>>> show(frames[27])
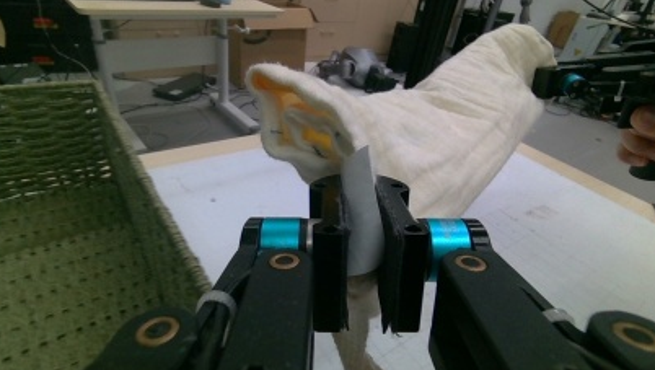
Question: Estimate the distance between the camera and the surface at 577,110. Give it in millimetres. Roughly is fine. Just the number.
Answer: 3134

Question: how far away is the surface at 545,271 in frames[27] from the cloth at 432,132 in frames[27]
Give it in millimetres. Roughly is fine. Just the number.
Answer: 283

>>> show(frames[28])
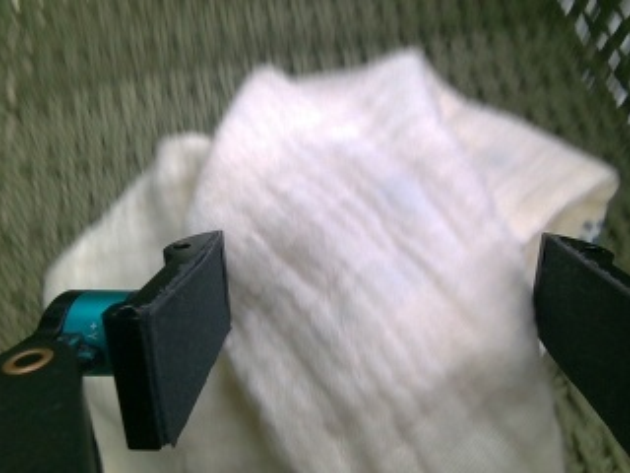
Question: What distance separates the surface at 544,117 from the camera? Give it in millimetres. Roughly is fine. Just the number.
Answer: 175

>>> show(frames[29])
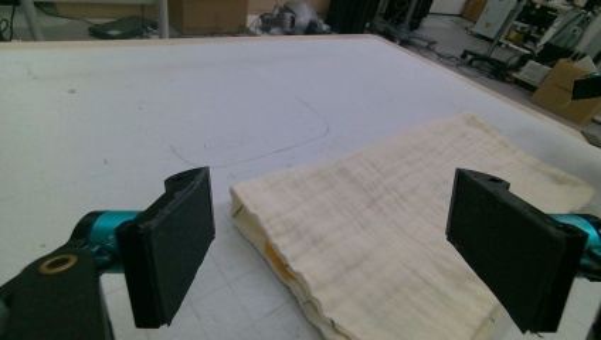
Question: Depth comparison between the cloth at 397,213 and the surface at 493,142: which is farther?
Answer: surface at 493,142

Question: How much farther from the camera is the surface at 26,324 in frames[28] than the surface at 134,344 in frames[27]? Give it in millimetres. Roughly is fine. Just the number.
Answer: 97

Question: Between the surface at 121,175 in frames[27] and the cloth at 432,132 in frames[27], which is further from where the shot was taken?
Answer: surface at 121,175 in frames[27]

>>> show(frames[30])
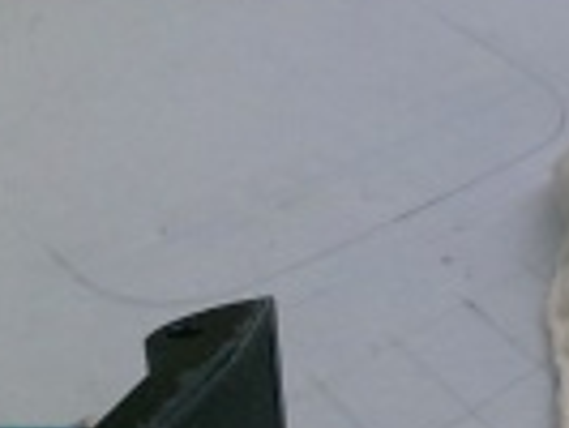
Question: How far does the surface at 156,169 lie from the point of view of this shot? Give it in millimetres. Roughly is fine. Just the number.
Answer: 250

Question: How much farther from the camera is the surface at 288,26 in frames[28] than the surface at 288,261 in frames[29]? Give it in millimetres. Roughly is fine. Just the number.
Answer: 39

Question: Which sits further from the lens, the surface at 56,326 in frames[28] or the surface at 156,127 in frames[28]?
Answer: surface at 156,127 in frames[28]

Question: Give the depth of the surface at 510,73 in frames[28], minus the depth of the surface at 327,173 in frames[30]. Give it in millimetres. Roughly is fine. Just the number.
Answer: -61

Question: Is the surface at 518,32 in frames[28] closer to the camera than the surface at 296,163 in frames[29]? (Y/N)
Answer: Y

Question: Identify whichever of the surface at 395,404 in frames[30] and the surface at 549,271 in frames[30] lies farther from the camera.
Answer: surface at 549,271 in frames[30]

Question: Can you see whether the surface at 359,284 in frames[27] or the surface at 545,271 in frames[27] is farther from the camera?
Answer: surface at 545,271 in frames[27]

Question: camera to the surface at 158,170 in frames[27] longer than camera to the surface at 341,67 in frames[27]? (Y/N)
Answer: N

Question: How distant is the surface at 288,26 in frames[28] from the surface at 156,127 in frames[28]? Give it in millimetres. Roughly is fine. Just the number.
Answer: 75

